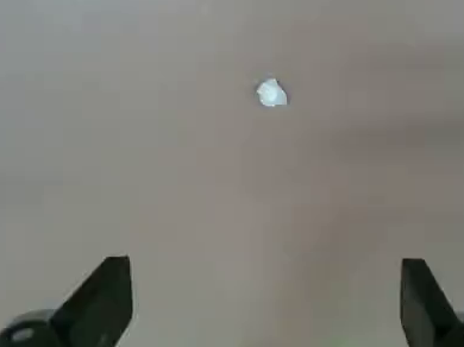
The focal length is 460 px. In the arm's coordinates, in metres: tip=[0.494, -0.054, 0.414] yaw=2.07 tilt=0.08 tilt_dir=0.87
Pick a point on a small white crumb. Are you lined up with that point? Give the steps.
Small white crumb: at (273, 93)
Going straight down, the gripper lands at: (282, 88)
Error right in the picture ≈ -0.011 m
Error up in the picture ≈ -0.005 m
Picture right, in the arm's axes = (cos(yaw), sin(yaw)) = (cos(2.07), sin(2.07)) = (-0.479, 0.878)
Picture up, in the arm's axes = (-sin(yaw), cos(yaw)) = (-0.878, -0.479)
Move = error right · picture right + error up · picture up = -0.011 · (-0.479, 0.878) + (-0.005) · (-0.878, -0.479) = (0.010, -0.007) m
Target = tip + move = (0.494, -0.054) + (0.010, -0.007) = (0.504, -0.061) m
Distance to move = √(0.010² + (-0.007)²) = 0.012 m
Lined up (within 0.02 m)? 0.012 < 0.02, so yes
